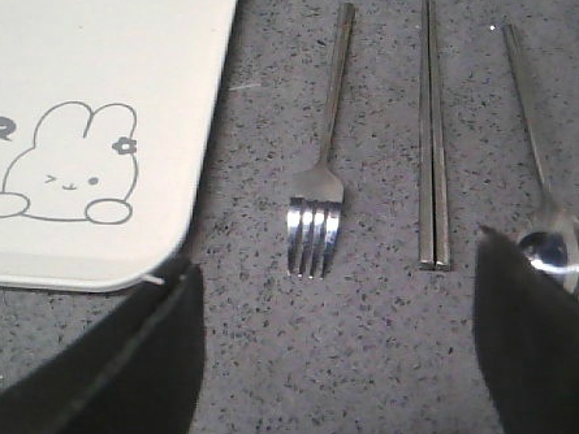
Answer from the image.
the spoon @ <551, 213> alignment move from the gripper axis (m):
right 0.102, then down 0.078
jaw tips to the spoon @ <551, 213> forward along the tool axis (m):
0.177
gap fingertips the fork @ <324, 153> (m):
0.203
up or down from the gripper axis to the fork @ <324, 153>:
down
